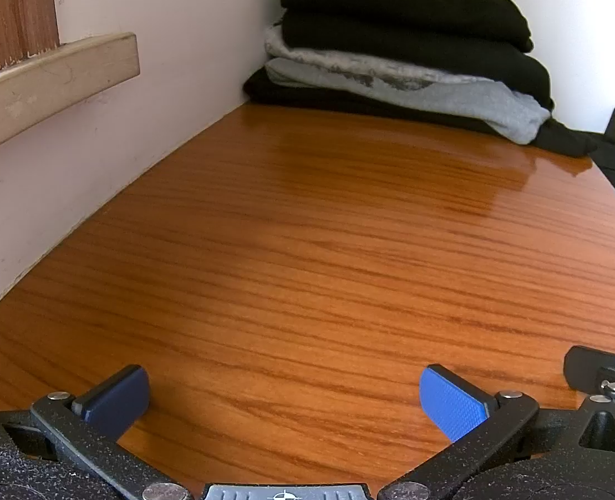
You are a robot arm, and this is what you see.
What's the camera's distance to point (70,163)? The estimated depth of point (70,163) from the camera is 0.255 meters.
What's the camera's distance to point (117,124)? The estimated depth of point (117,124) from the camera is 0.292 meters.
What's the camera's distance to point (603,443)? The estimated depth of point (603,443) from the camera is 0.075 meters.
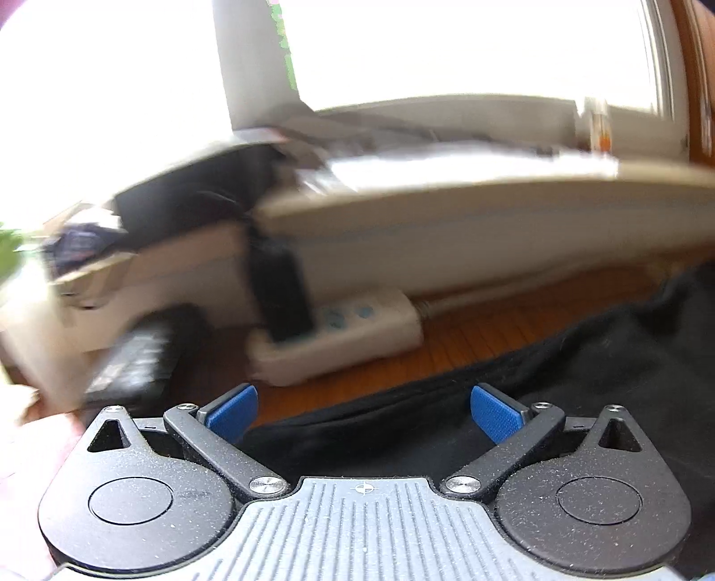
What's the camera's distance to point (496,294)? The estimated depth of point (496,294) from the camera is 0.288 meters.
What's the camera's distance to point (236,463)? The estimated depth of point (236,463) from the camera is 0.065 meters.
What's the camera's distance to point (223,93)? The estimated depth of point (223,93) from the camera is 0.294 meters.
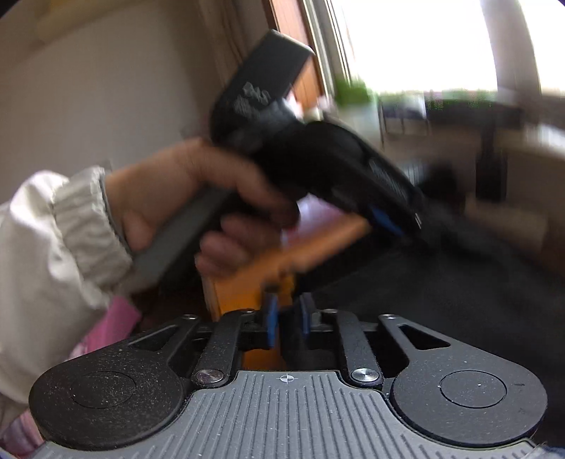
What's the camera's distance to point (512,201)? The estimated depth of point (512,201) from the camera is 0.252 meters.
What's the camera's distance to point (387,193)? The estimated depth of point (387,193) from the camera is 0.157 meters.
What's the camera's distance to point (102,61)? The estimated depth of point (102,61) from the camera is 1.217 meters.
